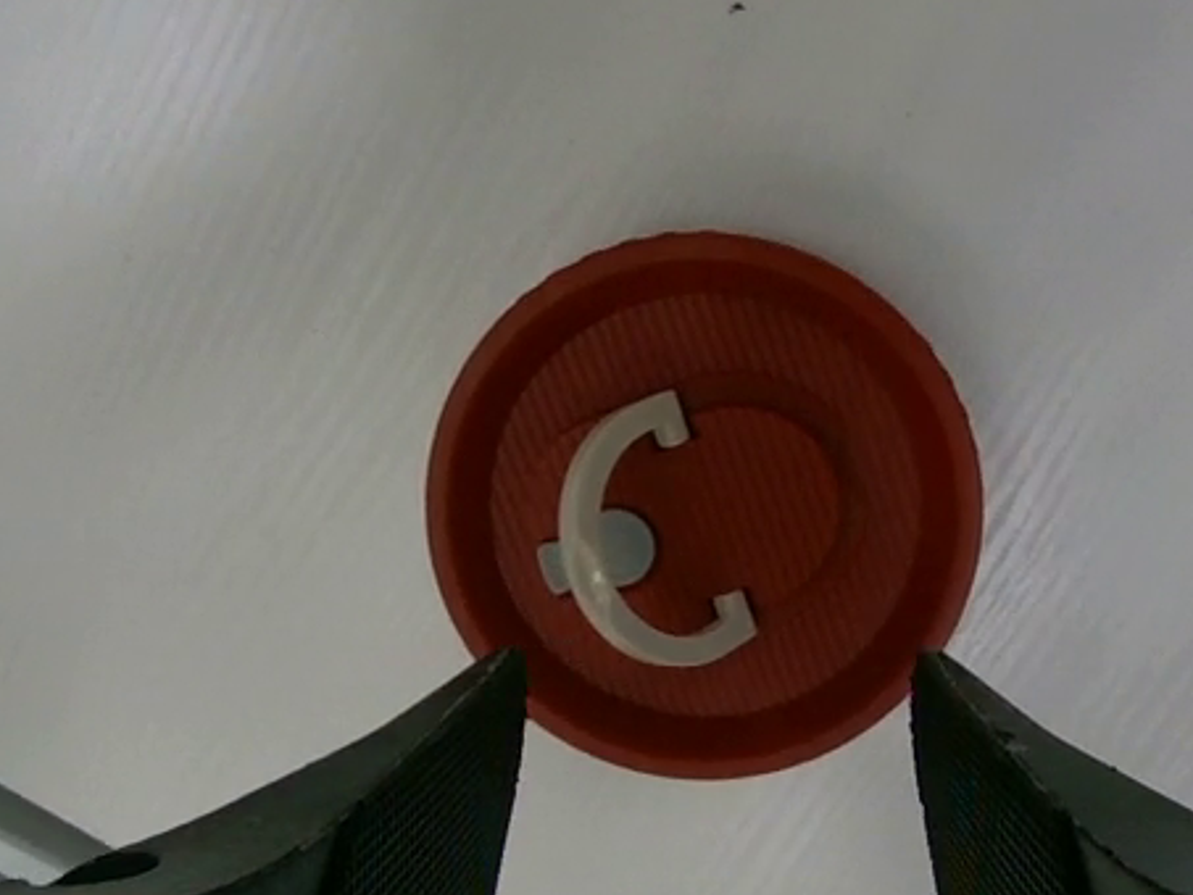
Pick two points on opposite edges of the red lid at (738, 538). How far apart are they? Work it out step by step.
Physical size: about 11.3 cm
Endpoints: (515, 305), (896, 702)
Size in the image = sqrt((896 - 515)^2 + (702 - 305)^2) = 550 px
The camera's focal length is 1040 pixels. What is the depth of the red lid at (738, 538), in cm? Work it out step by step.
Distance = focal length * physical size / size in the image = 1040 * 11.3 / 550 = 21.4 cm
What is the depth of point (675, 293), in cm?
20.7
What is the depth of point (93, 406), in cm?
22.7
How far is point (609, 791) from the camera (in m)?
0.24
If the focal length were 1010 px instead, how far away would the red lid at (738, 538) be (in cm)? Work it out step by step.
Distance = focal length * physical size / size in the image = 1010 * 11.3 / 550 = 20.8 cm
